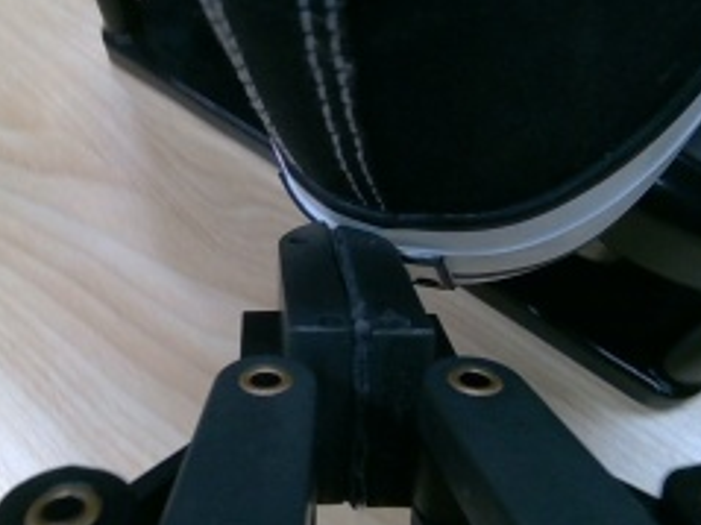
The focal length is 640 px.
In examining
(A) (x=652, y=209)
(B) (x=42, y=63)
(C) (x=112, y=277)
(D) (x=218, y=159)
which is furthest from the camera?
(B) (x=42, y=63)

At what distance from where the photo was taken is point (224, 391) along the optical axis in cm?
6.8

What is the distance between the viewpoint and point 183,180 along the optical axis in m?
0.253

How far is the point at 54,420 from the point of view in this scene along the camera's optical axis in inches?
8.32

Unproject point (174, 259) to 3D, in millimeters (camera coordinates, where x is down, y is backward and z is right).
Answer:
(-1, -238, -67)

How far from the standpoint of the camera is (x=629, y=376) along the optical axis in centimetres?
21.3

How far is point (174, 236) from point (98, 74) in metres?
0.095

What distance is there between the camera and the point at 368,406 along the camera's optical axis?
0.080 meters

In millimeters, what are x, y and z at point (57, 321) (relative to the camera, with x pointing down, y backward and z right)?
(22, -227, -109)

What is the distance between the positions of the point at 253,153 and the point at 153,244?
55 millimetres

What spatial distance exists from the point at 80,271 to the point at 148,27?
11.5 centimetres

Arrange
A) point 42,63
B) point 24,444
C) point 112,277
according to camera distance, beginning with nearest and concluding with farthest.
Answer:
point 24,444 < point 112,277 < point 42,63

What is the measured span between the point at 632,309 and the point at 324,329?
17.2cm

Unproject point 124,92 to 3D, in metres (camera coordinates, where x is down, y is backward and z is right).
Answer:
(-0.076, -0.272, -0.101)

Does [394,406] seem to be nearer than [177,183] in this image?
Yes

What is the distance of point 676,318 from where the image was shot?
0.698 feet

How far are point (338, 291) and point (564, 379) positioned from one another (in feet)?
0.516

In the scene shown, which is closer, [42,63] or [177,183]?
[177,183]

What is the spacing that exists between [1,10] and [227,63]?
13.1cm

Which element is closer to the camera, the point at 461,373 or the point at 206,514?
the point at 206,514

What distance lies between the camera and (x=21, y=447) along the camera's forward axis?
0.207m

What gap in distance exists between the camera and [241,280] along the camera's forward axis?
23.5 centimetres

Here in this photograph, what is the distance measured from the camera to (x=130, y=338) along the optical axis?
0.224 metres
